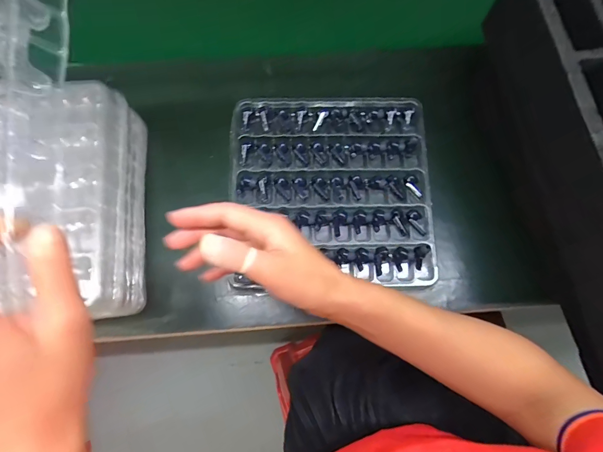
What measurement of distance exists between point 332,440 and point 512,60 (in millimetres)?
489

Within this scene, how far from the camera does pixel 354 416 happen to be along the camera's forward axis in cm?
43.2

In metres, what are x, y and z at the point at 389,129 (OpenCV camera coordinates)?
(0.119, -0.129, 0.462)

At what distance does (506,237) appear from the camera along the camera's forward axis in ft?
1.885

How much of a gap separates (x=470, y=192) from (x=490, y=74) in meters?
0.223

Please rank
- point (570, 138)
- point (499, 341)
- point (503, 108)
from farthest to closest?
point (503, 108), point (570, 138), point (499, 341)

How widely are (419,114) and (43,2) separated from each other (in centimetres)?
39.7

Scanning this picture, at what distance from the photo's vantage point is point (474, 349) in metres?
0.279

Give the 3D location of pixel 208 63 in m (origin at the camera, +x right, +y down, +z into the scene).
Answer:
(-0.172, -0.303, 0.641)

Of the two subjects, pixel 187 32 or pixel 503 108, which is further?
pixel 187 32

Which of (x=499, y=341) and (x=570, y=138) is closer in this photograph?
(x=499, y=341)

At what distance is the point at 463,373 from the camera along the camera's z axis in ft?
0.987

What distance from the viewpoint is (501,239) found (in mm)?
595

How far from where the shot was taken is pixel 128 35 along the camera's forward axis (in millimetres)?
620

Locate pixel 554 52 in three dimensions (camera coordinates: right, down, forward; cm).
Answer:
(23.5, -16.1, 32.0)

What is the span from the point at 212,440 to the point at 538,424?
1.257 meters

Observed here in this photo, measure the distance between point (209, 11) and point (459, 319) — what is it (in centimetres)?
62.6

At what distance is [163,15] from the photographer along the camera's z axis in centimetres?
61.1

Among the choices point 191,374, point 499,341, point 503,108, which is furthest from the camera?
point 191,374

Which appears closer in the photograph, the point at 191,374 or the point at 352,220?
the point at 352,220

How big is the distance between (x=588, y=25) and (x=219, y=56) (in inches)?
21.16

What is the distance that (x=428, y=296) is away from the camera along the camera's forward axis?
1.460 feet

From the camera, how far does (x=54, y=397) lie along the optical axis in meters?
0.187
